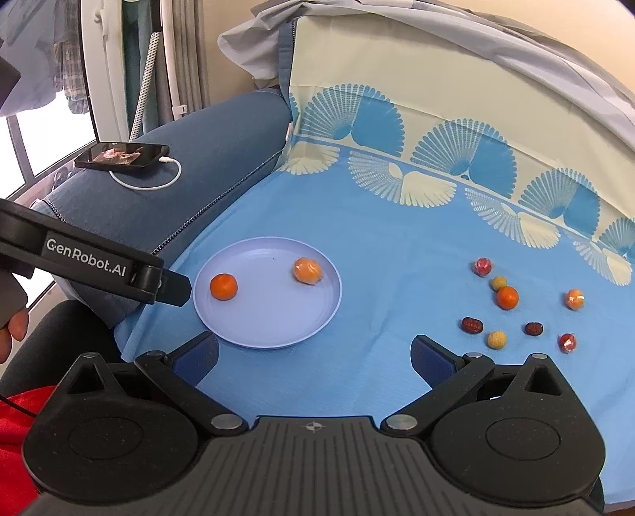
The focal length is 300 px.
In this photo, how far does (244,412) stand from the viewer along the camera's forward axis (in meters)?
0.286

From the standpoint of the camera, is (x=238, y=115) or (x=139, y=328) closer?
(x=139, y=328)

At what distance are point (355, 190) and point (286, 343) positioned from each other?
405mm

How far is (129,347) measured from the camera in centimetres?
30.7

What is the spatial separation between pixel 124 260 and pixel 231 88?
1.094 m

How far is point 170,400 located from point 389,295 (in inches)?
15.07

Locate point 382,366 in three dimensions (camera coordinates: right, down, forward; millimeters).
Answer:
(79, 119, 332)

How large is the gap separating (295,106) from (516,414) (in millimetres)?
778

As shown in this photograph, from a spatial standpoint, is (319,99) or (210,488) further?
(319,99)

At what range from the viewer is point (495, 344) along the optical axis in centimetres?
34.3

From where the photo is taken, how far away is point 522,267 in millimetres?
468

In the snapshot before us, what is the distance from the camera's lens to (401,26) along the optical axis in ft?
1.633

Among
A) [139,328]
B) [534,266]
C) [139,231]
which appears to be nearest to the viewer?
[139,328]

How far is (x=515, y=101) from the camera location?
19.43 inches

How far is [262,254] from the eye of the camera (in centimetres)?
45.4

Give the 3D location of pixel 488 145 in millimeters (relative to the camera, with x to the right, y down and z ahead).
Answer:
(412, -288, 577)

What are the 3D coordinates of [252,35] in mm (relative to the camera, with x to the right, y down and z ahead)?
(-169, -614, 601)

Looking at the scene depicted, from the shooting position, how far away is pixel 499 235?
535 mm

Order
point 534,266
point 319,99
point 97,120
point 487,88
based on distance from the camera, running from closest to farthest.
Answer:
1. point 534,266
2. point 487,88
3. point 319,99
4. point 97,120

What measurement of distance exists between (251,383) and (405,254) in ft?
1.054

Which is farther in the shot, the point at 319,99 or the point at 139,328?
the point at 319,99

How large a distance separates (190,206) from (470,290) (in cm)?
47.2

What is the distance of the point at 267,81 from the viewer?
0.727 meters
